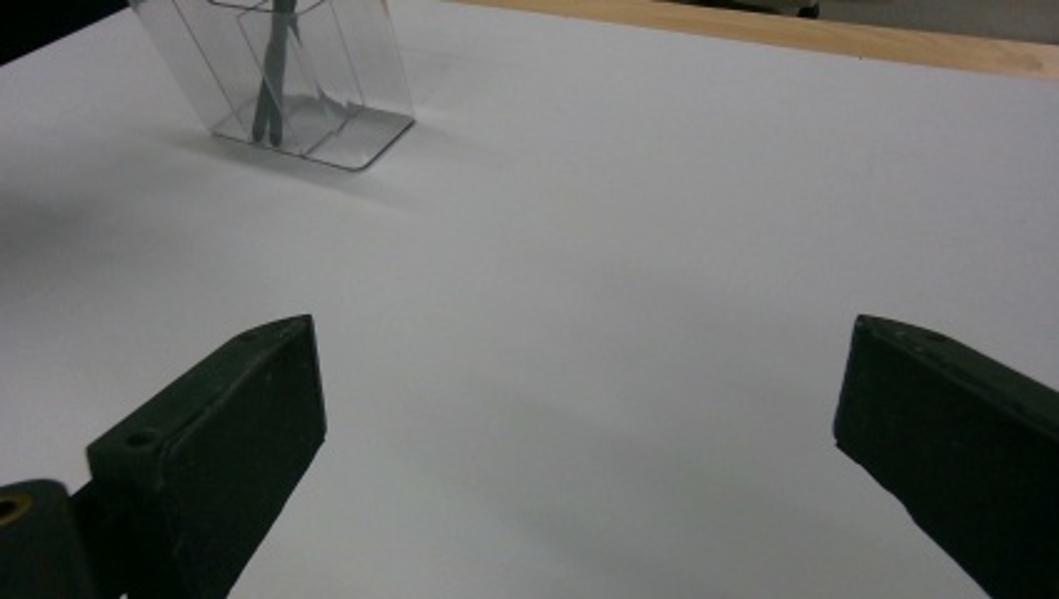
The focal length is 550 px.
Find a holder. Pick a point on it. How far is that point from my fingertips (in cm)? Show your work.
Where the fingertips would meet: at (571, 330), depth: about 11.2 cm
Holder: at (338, 76), depth: about 26.7 cm
Forward = object depth - fingertip depth = 26.7 - 11.2 = 15.5 cm
Right of the fingertips: about -10.2 cm
Down from the fingertips: about -11.6 cm
Straight-line distance = sqrt(forward^2 + right^2 + down^2) = sqrt(15.5^2 + (-10.2)^2 + (-11.6)^2) = 21.9 cm
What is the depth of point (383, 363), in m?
0.216
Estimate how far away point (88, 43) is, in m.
0.454
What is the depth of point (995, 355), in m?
0.195
